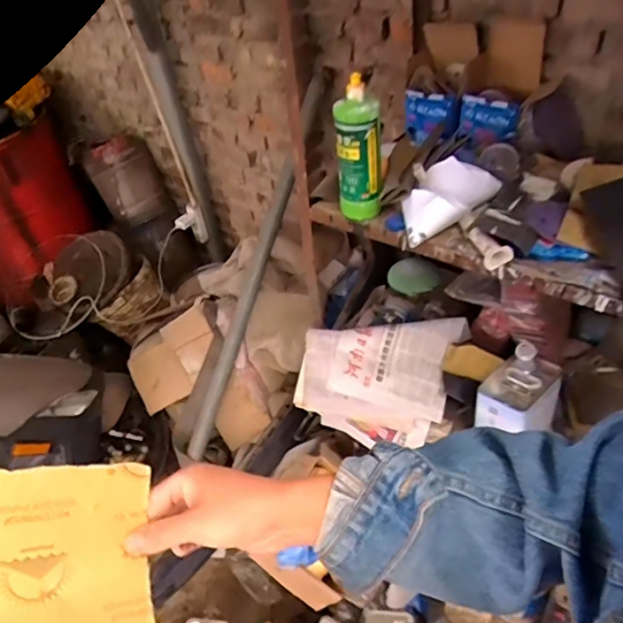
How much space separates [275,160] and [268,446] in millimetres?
867

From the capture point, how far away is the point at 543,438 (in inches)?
16.61

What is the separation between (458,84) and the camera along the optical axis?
1209mm

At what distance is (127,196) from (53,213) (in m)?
0.43

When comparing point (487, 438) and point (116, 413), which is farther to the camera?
point (116, 413)

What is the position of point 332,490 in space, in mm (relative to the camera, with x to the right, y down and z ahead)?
(15, 131, 384)

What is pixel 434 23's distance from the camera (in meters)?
1.29

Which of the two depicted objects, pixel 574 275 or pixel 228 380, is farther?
pixel 228 380

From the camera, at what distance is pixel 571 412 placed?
3.907 feet

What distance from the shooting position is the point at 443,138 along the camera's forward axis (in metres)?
1.20

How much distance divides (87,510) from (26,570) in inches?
1.97

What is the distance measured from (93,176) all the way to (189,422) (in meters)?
1.24

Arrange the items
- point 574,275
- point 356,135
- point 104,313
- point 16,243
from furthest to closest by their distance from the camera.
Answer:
point 16,243
point 104,313
point 356,135
point 574,275

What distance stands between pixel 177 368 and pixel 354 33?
1.04m

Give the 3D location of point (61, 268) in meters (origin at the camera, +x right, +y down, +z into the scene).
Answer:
(-0.952, -0.163, 2.002)

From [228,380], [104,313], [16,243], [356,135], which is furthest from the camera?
[16,243]

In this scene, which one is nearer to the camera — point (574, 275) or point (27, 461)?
point (574, 275)

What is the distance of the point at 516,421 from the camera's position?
3.472 feet

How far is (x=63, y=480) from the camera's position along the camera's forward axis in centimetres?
37.4

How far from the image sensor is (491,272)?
0.91 meters

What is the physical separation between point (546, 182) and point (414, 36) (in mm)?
577

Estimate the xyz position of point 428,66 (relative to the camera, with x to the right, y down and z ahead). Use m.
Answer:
(0.283, -0.591, 1.269)

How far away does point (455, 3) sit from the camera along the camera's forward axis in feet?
3.94
